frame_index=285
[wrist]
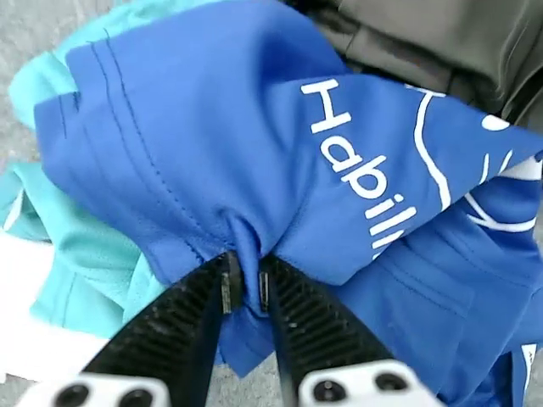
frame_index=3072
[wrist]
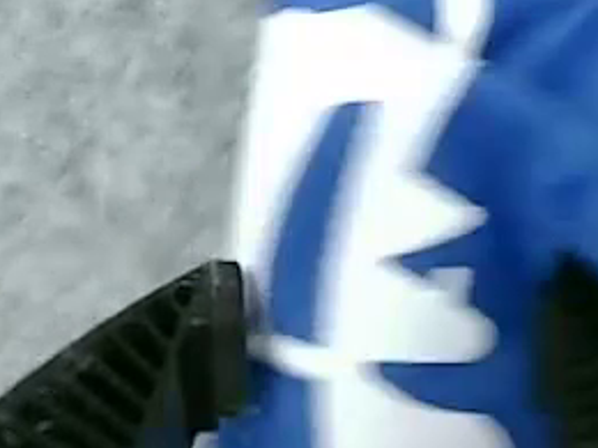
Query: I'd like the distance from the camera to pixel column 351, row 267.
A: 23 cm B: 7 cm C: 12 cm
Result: C
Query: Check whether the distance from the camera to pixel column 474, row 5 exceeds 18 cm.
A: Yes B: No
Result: B
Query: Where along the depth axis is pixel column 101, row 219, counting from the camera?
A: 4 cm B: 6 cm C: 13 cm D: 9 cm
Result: C
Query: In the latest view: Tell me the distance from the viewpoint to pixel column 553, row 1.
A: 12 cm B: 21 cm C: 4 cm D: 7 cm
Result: A
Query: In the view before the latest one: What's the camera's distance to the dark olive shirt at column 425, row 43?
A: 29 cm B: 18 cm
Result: B
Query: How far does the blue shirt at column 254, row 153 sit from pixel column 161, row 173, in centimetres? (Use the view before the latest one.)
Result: 3 cm
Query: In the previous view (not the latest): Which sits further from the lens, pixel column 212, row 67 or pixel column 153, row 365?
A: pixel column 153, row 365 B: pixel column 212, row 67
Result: B
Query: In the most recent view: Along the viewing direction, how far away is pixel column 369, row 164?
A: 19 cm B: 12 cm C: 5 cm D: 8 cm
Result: B
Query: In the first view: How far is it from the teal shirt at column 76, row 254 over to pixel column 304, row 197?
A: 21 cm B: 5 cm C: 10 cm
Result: C
